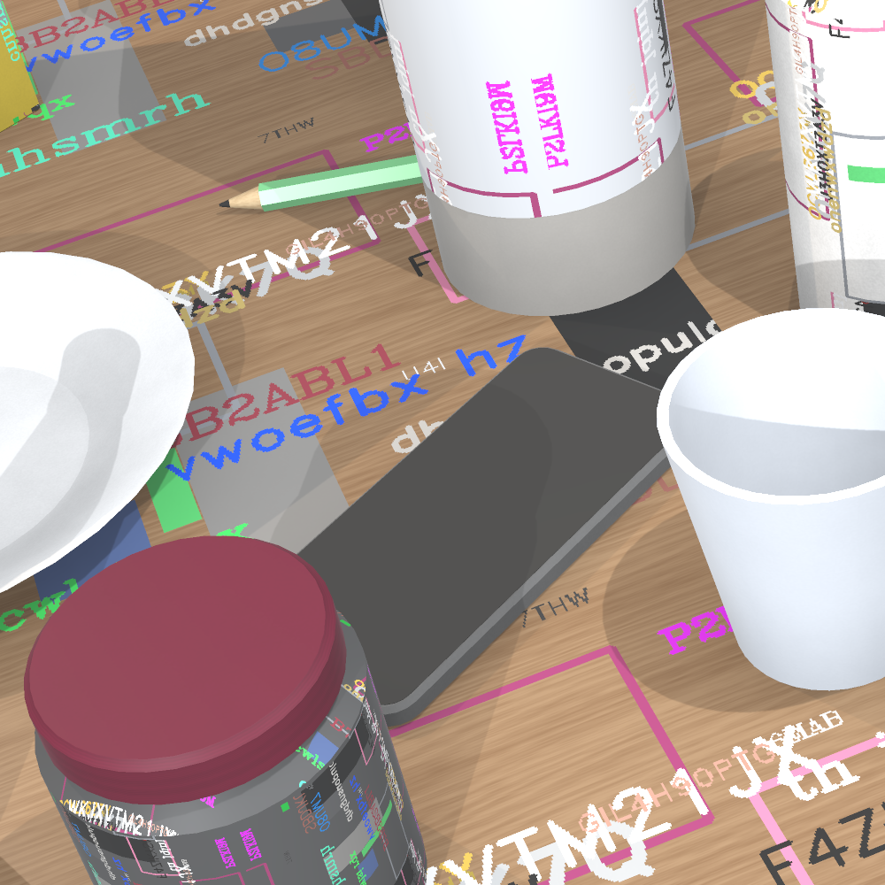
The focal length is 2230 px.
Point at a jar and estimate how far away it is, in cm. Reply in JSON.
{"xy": [218, 726], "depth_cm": 48.6}
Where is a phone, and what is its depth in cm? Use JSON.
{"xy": [486, 518], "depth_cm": 65.3}
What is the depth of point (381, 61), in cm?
87.6
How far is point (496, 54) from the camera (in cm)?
66.8
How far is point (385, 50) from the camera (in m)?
0.882
